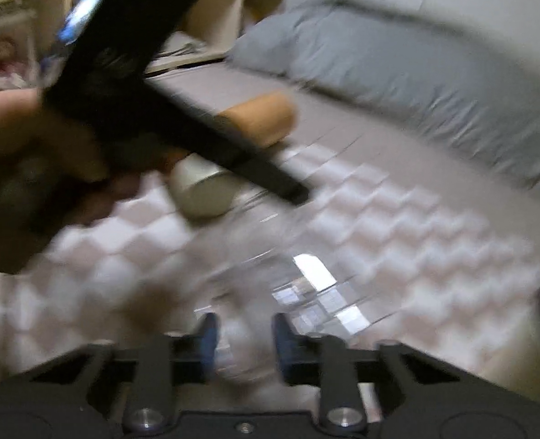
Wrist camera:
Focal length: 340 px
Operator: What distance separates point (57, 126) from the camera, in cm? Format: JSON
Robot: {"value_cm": 12.6}
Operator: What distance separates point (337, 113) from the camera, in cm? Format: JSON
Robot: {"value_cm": 90.4}
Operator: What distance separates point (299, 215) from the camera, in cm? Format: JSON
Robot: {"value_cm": 35.7}
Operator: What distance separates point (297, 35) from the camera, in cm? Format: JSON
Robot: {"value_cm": 96.8}
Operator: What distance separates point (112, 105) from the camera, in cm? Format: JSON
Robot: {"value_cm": 12.7}
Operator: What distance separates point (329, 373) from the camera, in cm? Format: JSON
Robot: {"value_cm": 7.4}
